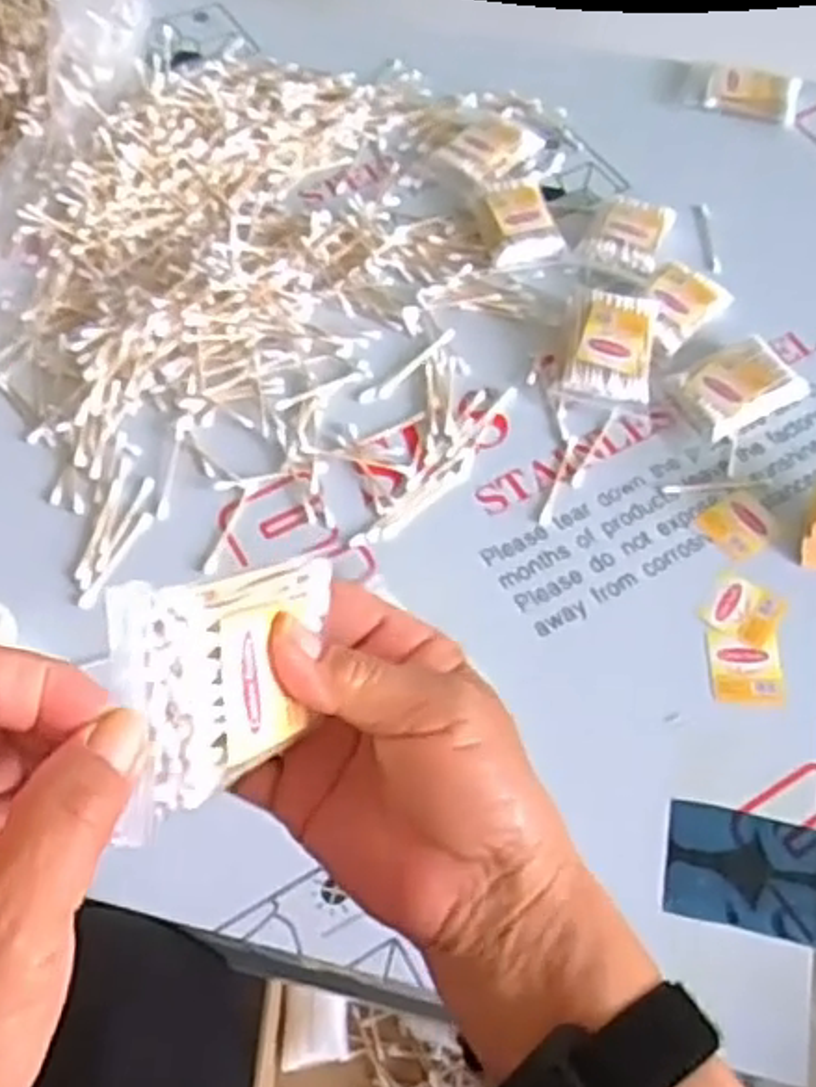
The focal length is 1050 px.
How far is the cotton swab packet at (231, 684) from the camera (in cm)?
28.7
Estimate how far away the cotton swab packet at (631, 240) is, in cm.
77.8
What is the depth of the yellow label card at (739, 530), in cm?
64.9
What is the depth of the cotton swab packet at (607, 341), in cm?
71.2
